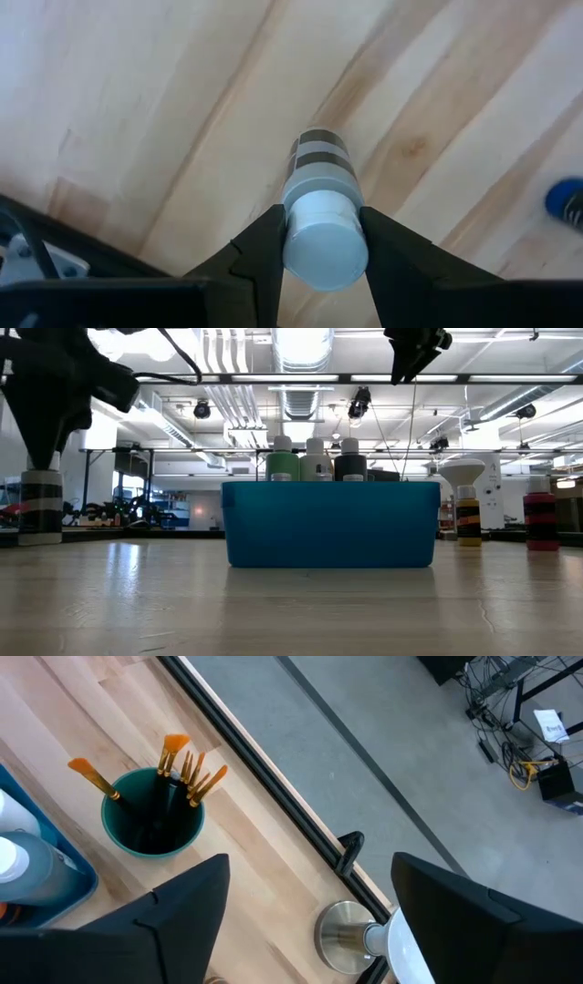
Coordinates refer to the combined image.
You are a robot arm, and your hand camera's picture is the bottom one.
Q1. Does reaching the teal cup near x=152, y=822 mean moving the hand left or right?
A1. Left

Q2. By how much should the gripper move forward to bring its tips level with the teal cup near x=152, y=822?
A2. 0.201 m

